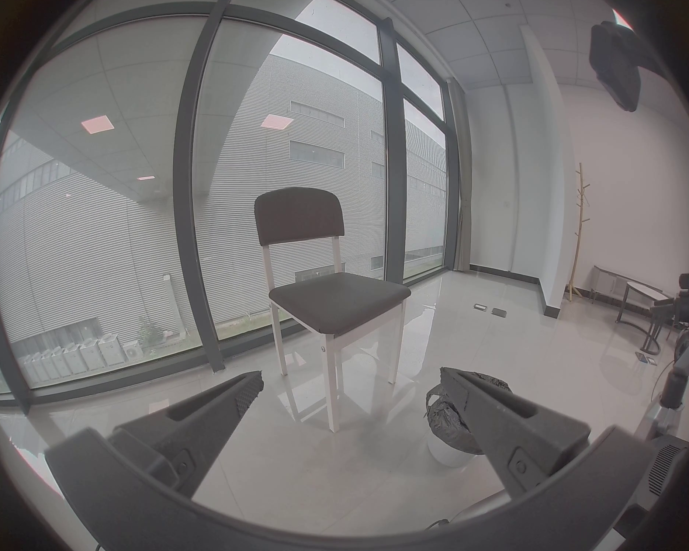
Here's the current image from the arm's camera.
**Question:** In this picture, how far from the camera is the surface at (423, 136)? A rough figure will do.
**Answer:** about 182 centimeters

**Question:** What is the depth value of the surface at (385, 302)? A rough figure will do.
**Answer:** about 55 centimeters

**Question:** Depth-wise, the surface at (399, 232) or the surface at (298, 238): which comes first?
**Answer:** the surface at (298, 238)

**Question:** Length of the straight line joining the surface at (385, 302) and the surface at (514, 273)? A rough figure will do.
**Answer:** about 284 centimeters

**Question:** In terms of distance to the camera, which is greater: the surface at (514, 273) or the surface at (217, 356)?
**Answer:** the surface at (514, 273)

